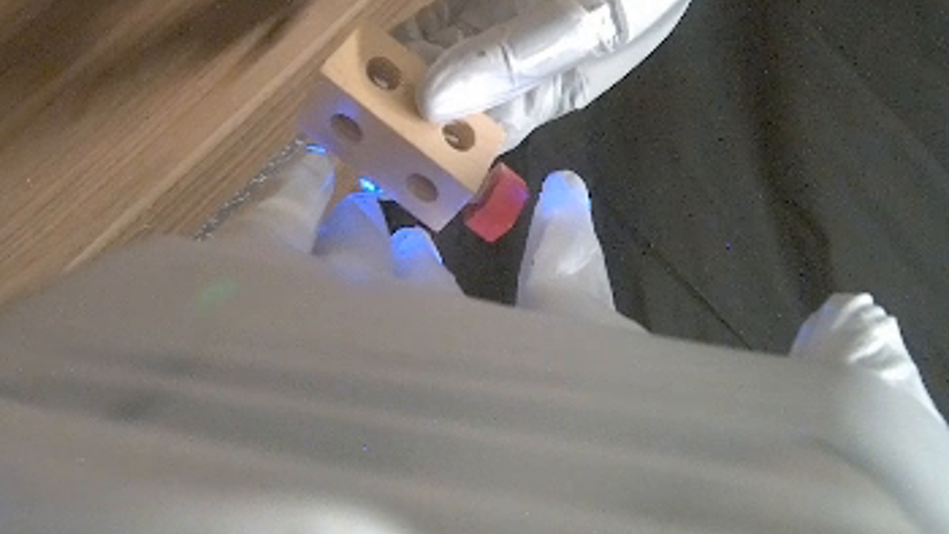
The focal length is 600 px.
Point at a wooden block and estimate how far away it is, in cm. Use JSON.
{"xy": [418, 155], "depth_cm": 21.2}
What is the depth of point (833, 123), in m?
0.831
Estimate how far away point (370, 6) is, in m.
0.404
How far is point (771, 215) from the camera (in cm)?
78.4
